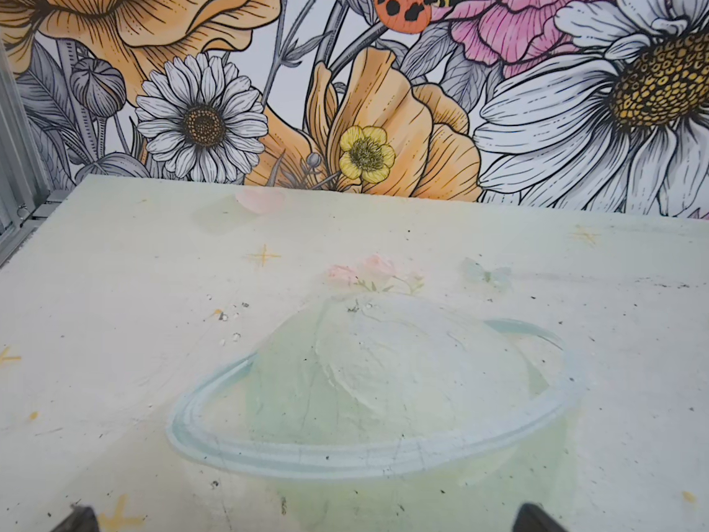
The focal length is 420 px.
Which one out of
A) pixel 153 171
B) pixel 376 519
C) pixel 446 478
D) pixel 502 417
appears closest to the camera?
pixel 376 519

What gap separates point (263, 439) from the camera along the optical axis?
22.4 cm

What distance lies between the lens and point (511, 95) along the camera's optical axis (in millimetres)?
435

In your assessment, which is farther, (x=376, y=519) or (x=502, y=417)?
(x=502, y=417)

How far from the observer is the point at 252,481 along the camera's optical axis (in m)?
0.205

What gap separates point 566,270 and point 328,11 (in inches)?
11.84

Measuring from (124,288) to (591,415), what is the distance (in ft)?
1.087

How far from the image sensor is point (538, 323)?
0.339 m

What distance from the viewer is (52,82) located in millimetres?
378

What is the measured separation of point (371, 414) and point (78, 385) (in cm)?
17.7

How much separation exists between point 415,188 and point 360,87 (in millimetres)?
120

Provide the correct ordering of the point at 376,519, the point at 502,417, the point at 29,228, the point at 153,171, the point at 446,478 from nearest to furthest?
the point at 376,519 → the point at 446,478 → the point at 502,417 → the point at 29,228 → the point at 153,171

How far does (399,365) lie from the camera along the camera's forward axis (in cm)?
28.2

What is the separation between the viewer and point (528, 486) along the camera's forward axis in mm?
229

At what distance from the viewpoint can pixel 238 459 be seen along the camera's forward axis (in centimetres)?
21.3

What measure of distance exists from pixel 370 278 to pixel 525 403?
0.144 metres

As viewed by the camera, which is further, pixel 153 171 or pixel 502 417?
pixel 153 171

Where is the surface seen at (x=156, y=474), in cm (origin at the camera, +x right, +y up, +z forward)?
(-10.2, -10.0, 19.9)

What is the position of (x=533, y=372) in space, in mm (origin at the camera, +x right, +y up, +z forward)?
(120, -69, 297)

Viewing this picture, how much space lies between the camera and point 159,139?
1.372 ft

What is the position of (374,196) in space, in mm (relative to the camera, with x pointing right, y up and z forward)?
(18, 70, 468)

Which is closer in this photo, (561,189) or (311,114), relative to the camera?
(311,114)

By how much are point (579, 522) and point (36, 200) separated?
52.0 cm
